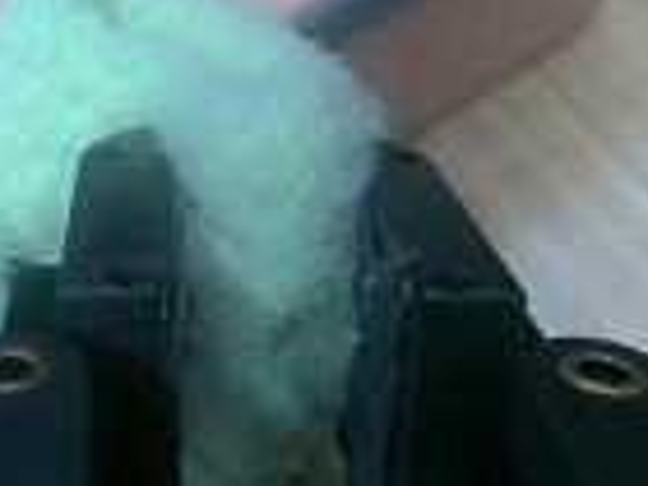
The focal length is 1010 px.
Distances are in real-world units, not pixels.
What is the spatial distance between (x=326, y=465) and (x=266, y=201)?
24 mm

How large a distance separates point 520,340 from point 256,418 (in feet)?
0.078

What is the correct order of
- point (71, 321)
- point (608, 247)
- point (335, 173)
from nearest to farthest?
point (71, 321), point (335, 173), point (608, 247)

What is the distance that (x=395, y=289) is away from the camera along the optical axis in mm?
81

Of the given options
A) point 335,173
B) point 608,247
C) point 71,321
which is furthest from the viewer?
point 608,247

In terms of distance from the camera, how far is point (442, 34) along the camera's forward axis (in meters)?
0.244

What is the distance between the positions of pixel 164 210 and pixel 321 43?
0.128 metres

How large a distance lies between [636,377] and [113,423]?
3.7cm

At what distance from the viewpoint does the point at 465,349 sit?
7.9 centimetres

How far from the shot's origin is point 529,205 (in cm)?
27.5

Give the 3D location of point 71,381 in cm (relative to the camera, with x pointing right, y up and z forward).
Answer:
(-1.7, -0.9, 6.6)

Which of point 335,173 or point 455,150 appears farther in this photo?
point 455,150

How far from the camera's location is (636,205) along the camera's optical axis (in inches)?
10.76

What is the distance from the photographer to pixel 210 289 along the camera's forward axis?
0.088 metres

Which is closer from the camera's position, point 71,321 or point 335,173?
point 71,321

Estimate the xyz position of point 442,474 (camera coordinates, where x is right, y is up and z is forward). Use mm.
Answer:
(9, -18, 82)

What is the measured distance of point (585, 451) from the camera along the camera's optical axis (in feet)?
0.219

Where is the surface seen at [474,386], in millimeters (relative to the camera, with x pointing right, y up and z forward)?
(11, -11, 80)

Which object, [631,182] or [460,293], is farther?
[631,182]

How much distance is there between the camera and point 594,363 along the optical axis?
0.254 feet

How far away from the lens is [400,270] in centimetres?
8.1

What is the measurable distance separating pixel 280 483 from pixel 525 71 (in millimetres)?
223
